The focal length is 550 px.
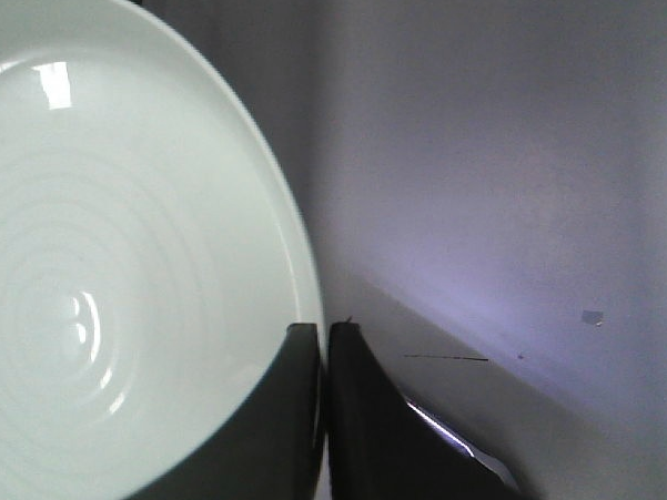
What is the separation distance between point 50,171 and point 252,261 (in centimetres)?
6.4

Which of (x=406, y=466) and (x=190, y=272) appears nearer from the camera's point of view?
(x=406, y=466)

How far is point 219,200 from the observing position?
0.138 metres

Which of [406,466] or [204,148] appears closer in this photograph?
[406,466]

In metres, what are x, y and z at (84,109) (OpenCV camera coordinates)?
(-0.067, -0.038, 0.146)

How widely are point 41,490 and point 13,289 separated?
0.056m

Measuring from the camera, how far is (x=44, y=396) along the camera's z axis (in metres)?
0.153

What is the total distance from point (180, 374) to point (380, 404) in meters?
0.075

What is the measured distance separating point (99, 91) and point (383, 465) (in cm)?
12.4

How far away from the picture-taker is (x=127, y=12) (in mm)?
126

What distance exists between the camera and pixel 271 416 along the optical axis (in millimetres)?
80

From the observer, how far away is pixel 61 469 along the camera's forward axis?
152 millimetres

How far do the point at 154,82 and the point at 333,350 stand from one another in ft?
0.284

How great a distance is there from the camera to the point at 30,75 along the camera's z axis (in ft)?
0.488

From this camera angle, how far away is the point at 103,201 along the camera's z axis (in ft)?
0.481

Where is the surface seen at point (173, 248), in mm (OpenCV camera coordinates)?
(-42, 0, 142)

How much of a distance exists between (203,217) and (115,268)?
0.029 m

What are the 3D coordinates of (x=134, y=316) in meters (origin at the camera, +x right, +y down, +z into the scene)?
(-0.053, 0.018, 0.146)

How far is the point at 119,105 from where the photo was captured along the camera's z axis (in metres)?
0.144

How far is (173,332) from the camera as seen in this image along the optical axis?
0.143 metres
